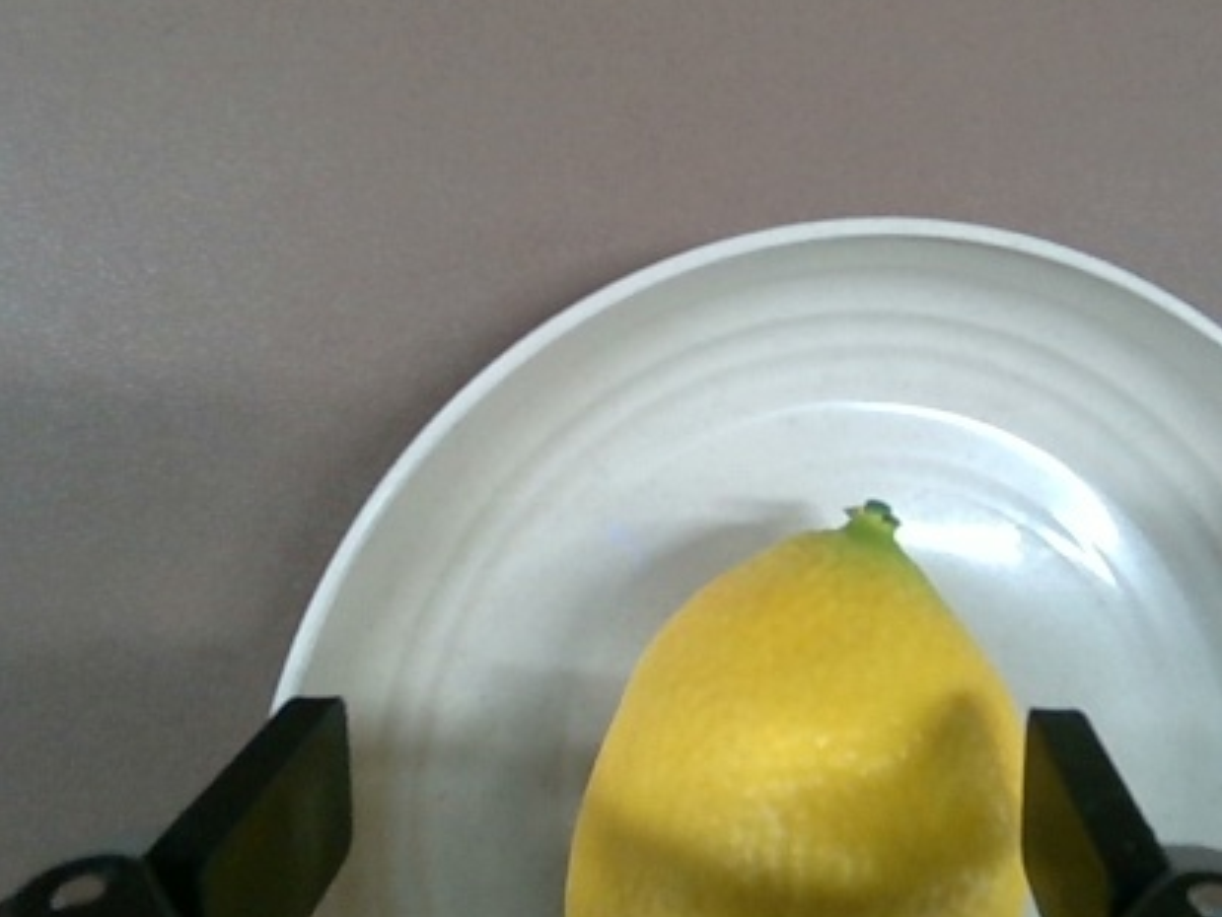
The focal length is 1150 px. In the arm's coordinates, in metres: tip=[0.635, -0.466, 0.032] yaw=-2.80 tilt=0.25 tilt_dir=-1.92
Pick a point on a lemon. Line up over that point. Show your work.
Lemon: pixel (794, 856)
Where the gripper would land: (688, 762)
Offset right in the image ≈ 0.009 m
Offset up in the image ≈ -0.003 m
Image right, in the arm's axes = (cos(yaw), sin(yaw)) = (cos(-2.80), sin(-2.80)) = (-0.942, -0.335)
Image up, in the arm's axes = (-sin(yaw), cos(yaw)) = (0.335, -0.942)
Move = offset right · image right + offset up · image up = 0.009 · (-0.942, -0.335) + (-0.003) · (0.335, -0.942) = (-0.009, 0.000) m
New position = tip + move = (0.635, -0.466) + (-0.009, 0.000) = (0.626, -0.466) m
Distance to move = √((-0.009)² + 0.000²) = 0.009 m
Lined up to begin with (within 0.02 m)? 0.009 < 0.02, so yes
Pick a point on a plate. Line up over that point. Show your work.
Plate: pixel (1137, 516)
Where the gripper would land: (688, 762)
Offset right in the image ≈ 0.083 m
Offset up in the image ≈ 0.032 m
Image right, in the arm's axes = (cos(yaw), sin(yaw)) = (cos(-2.80), sin(-2.80)) = (-0.942, -0.335)
Image up, in the arm's axes = (-sin(yaw), cos(yaw)) = (0.335, -0.942)
Move = offset right · image right + offset up · image up = 0.083 · (-0.942, -0.335) + 0.032 · (0.335, -0.942) = (-0.067, -0.058) m
New position = tip + move = (0.635, -0.466) + (-0.067, -0.058) = (0.568, -0.524) m
Distance to move = √((-0.067)² + (-0.058)²) = 0.089 m
Lined up to begin with (within 0.02 m)? 0.089 ≥ 0.02, so no
